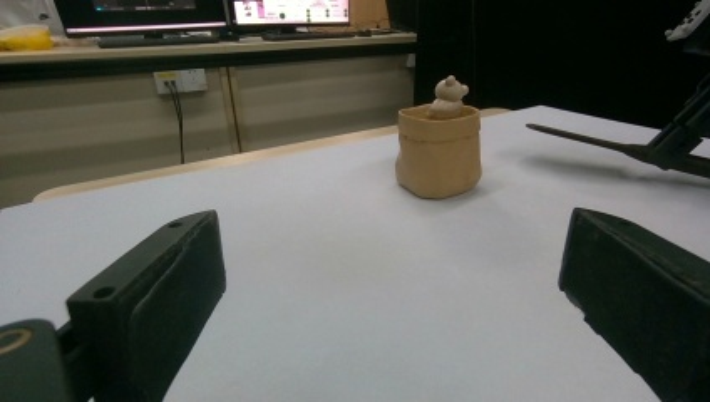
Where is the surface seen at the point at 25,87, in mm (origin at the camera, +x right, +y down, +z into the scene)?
(-1035, -357, 1134)

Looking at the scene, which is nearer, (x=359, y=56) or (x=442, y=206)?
(x=442, y=206)

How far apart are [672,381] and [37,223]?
427 mm

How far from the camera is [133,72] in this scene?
1219mm

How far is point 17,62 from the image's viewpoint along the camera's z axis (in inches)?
42.91

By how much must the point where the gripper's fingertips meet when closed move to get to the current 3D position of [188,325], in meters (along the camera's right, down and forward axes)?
(-0.042, 0.017, -0.043)

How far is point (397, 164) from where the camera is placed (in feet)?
1.24

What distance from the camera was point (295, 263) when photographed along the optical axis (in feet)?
0.87

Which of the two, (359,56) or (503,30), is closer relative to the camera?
(503,30)

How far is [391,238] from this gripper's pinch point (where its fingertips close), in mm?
181

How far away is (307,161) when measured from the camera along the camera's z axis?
0.45 meters

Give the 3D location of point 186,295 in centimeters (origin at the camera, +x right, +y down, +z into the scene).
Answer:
(-3.3, 1.8, 7.0)

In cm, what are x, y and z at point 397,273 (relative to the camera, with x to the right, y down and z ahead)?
(2.9, 5.0, 25.3)

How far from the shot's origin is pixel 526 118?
0.61 meters

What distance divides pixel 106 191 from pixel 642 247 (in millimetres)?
439

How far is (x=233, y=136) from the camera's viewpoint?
150.9 cm

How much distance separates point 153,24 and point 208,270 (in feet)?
6.02

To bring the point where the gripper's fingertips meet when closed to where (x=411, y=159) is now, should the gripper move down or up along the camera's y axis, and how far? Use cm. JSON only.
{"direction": "up", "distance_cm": 4.7}

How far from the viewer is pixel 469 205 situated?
34.2 cm

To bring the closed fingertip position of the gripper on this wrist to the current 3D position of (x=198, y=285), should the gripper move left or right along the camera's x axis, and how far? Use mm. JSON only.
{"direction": "left", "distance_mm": 42}

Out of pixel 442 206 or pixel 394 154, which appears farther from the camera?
pixel 394 154

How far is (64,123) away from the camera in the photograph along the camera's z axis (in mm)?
1215

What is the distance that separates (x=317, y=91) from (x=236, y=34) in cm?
47.8

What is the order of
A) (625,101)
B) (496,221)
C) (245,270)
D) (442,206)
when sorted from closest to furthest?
(245,270), (496,221), (442,206), (625,101)

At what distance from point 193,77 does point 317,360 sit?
4.556 feet

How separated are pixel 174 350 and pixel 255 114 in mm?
1545

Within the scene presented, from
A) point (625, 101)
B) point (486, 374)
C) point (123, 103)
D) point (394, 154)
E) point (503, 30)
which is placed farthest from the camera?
point (123, 103)
